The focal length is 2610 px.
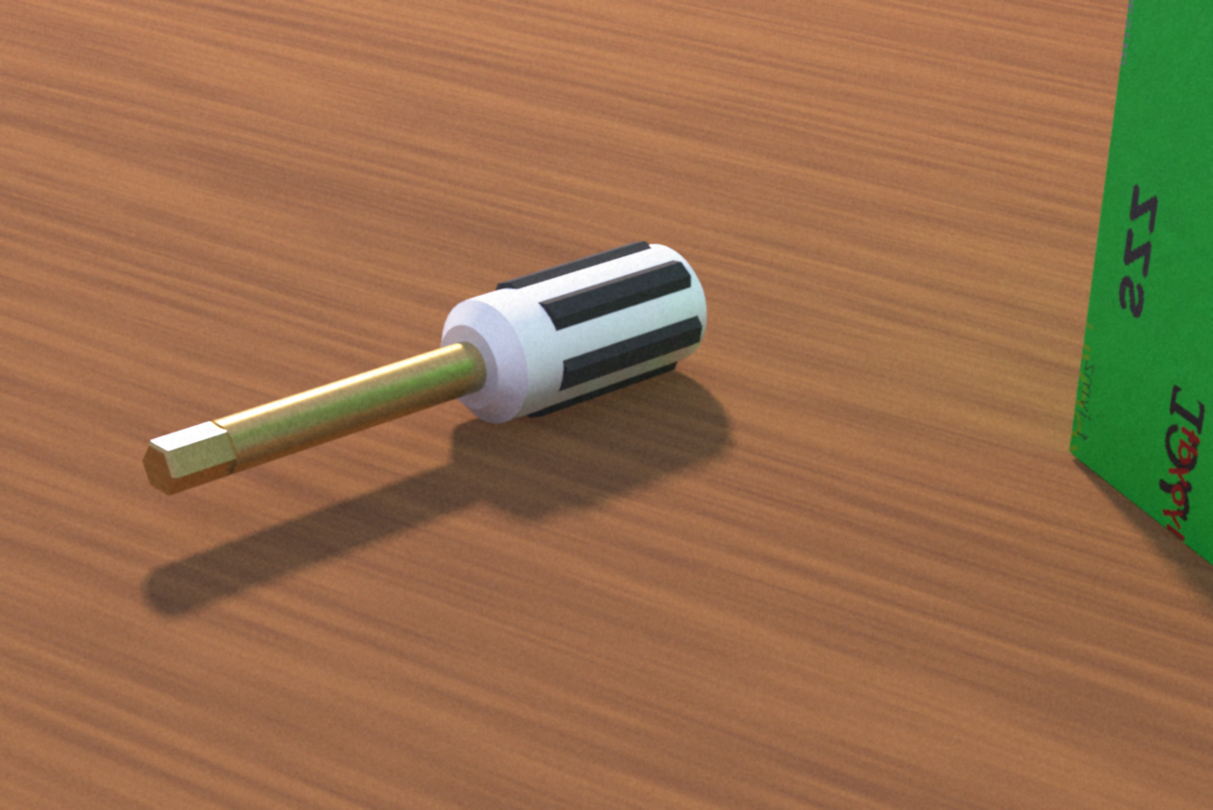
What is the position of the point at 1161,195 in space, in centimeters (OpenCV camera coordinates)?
(7.5, -2.8, 35.2)

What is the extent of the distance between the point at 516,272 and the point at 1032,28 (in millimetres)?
205

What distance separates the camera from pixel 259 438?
1.138ft

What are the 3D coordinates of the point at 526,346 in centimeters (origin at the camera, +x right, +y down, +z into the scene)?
(-1.1, -0.8, 37.2)

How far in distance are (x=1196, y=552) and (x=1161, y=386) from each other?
0.02m

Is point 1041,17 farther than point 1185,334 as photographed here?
Yes

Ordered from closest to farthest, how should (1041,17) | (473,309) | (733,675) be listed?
1. (733,675)
2. (473,309)
3. (1041,17)

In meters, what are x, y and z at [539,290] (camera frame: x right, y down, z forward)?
(-0.010, -0.017, 0.380)

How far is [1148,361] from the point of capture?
360 mm

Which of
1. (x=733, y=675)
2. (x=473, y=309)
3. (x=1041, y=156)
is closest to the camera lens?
(x=733, y=675)

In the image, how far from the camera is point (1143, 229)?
0.36m

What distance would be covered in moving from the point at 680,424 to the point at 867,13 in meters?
0.24

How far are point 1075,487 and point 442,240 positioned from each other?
13.1 cm

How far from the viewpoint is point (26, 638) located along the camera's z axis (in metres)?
0.32

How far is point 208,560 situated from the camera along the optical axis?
33.9 cm

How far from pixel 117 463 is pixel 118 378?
3.0cm

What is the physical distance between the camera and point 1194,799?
0.30m

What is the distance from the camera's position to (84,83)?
0.53 meters

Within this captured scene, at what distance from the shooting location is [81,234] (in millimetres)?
446

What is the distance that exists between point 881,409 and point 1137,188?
0.06 m

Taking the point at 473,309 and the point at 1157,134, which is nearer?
the point at 1157,134

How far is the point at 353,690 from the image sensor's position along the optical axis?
0.31 meters
